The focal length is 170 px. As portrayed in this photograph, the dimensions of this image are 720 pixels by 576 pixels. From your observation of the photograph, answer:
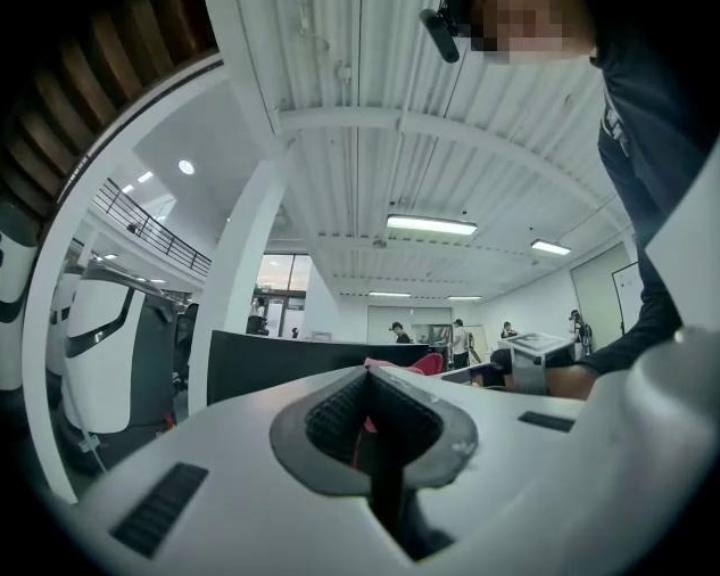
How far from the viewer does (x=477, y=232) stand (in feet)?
8.076

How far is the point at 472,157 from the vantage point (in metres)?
1.307

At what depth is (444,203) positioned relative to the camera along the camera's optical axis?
78.06 inches

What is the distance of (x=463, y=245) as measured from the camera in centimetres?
287.2

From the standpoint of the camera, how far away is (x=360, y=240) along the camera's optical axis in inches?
112.31

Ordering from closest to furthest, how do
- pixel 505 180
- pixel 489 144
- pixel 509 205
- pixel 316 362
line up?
1. pixel 316 362
2. pixel 489 144
3. pixel 505 180
4. pixel 509 205

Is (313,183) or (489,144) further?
(313,183)

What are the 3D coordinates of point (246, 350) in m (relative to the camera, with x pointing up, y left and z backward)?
(-0.094, 0.171, -0.225)

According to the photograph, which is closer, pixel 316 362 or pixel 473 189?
pixel 316 362

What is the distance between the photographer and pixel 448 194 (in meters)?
1.828

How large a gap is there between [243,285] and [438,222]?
2.060m

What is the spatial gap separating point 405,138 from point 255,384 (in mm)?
1947

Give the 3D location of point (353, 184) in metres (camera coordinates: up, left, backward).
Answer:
(1.228, 0.086, -1.856)

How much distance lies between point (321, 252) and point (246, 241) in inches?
86.03

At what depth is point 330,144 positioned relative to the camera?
1.360 m

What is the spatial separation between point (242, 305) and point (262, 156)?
1.327 metres

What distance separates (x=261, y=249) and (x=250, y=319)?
1.143 m

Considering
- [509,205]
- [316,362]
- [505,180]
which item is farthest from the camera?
[509,205]

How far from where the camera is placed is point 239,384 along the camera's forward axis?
212 millimetres

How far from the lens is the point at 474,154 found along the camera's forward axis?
1.264 m

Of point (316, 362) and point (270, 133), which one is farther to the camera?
point (270, 133)

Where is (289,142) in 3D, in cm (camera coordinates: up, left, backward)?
(140.8, 69.7, -130.0)

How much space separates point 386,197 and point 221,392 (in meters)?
2.305
